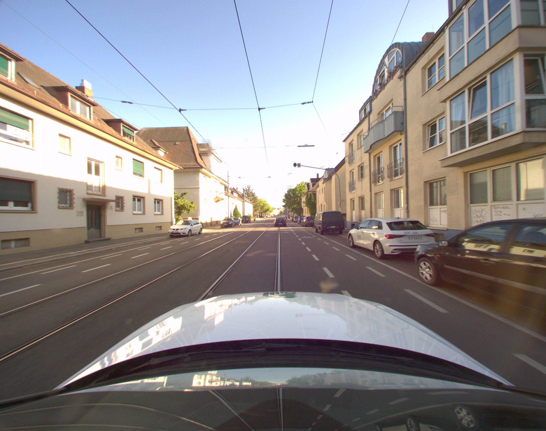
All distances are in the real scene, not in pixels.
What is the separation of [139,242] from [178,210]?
39.5 feet

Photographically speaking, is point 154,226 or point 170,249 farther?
point 154,226

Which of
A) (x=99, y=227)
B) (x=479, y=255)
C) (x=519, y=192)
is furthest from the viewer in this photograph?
(x=99, y=227)

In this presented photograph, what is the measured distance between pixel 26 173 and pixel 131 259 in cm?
688

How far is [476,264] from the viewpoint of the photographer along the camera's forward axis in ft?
11.1

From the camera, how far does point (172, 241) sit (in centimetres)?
1382

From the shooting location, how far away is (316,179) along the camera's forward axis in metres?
49.3

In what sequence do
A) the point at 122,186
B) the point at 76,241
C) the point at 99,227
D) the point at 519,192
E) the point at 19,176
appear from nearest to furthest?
the point at 519,192 → the point at 19,176 → the point at 76,241 → the point at 99,227 → the point at 122,186

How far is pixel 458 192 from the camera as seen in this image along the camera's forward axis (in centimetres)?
796

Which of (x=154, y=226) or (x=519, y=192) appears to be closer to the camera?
(x=519, y=192)

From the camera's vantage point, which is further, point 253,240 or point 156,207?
point 156,207

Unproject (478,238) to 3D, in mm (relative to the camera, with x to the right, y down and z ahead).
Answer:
(3429, 409, 3468)

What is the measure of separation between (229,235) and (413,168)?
44.6ft

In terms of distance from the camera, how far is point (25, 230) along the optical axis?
9.10 metres

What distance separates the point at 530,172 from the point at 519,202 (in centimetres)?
88

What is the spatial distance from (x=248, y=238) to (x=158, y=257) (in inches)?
262

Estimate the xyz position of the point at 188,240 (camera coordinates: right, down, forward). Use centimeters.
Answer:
(-602, 178, 1390)

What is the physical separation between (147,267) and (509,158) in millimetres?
11533

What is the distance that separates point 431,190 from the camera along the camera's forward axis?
9.65 meters

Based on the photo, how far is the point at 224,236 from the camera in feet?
53.1

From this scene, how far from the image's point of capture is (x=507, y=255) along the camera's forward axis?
2942 millimetres

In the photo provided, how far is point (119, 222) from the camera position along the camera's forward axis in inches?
572

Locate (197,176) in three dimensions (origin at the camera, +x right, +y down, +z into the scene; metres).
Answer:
(-11.40, -5.36, 29.32)
